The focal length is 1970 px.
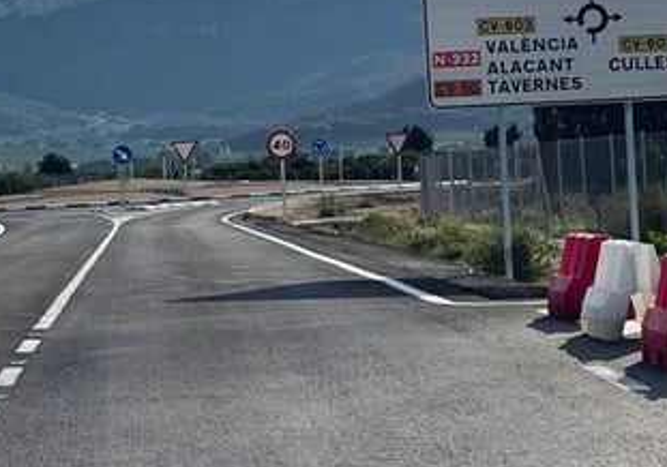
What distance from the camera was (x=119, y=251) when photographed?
1513 inches

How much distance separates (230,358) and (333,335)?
1912 mm

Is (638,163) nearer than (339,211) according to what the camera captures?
Yes

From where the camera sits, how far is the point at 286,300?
21.5m

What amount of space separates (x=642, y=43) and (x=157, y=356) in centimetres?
1255

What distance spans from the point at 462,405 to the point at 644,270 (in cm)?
437

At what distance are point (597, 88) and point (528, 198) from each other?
2196 cm

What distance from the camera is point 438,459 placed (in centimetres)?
971

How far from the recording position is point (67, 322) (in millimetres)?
19036

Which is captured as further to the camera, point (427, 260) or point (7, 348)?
point (427, 260)

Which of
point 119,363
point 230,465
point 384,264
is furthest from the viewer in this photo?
point 384,264

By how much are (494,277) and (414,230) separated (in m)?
19.6

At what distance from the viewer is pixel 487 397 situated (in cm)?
1215

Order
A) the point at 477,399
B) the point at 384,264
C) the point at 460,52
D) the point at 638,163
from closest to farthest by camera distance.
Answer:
1. the point at 477,399
2. the point at 460,52
3. the point at 384,264
4. the point at 638,163

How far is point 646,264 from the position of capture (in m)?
15.7

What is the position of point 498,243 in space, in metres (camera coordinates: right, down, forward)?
(2.35, 0.14, 28.09)

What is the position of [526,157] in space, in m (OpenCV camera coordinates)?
(4.80, -1.89, 49.02)

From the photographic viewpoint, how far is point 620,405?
37.9ft

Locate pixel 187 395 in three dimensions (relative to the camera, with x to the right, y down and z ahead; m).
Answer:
(-0.93, 1.04, 12.68)

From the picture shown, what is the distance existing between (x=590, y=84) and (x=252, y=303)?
6.95 meters

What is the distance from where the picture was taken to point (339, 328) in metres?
17.3

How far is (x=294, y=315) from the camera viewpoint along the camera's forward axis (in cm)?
1913

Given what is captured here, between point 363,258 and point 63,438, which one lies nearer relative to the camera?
point 63,438
